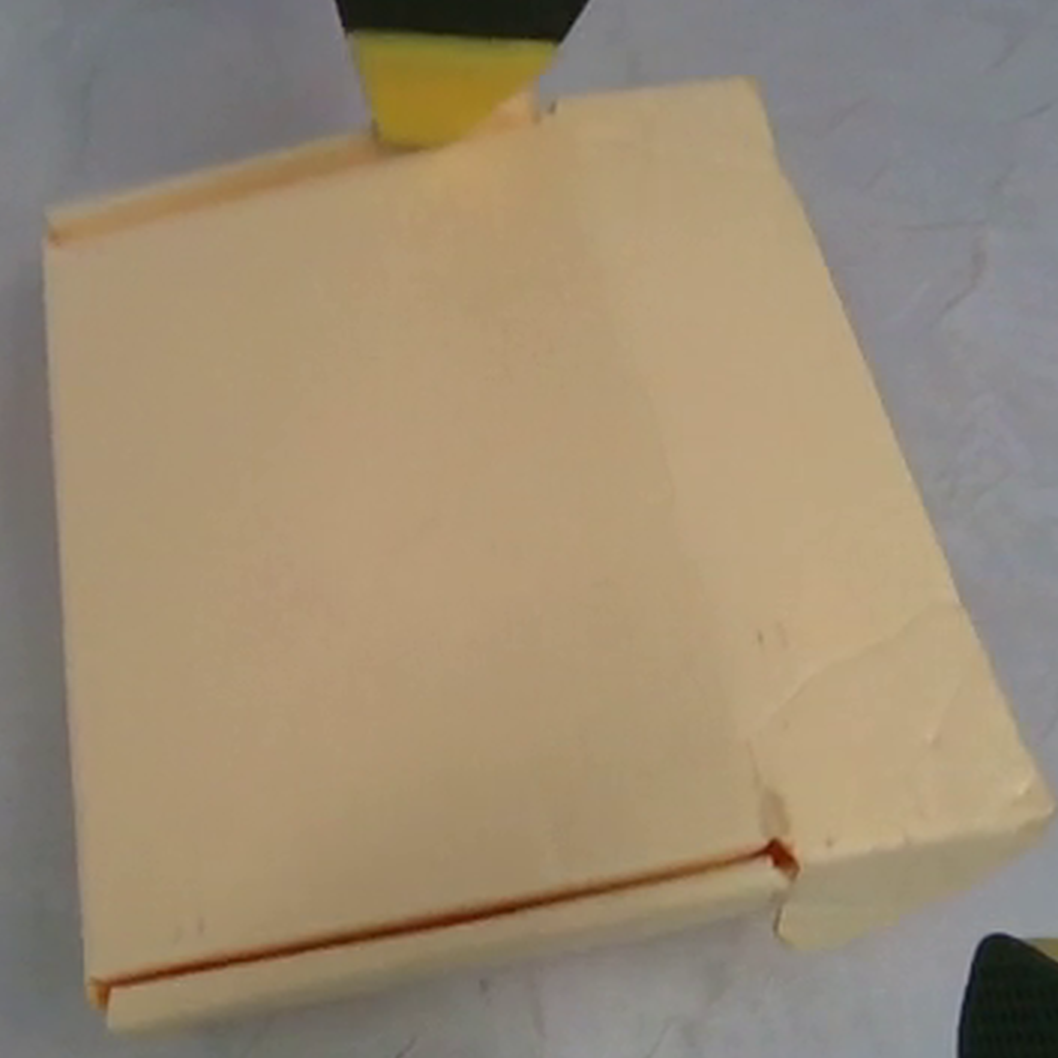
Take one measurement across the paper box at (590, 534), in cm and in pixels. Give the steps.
True span ≈ 13.8 cm
Opposite edges: (65, 601), (918, 493)
Apparent span = √((918 - 65)² + (601 - 493)²) = 860 px
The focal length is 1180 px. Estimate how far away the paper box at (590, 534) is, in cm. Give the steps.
Distance from the camera = focal length · true span / apparent span = 1180 · 13.8 / 860 = 18.9 cm
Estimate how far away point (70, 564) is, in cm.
19.8
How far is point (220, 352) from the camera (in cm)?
21.2
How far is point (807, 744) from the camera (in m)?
0.168
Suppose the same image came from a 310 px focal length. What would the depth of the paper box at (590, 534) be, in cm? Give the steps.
Distance from the camera = focal length · true span / apparent span = 310 · 13.8 / 860 = 5.0 cm
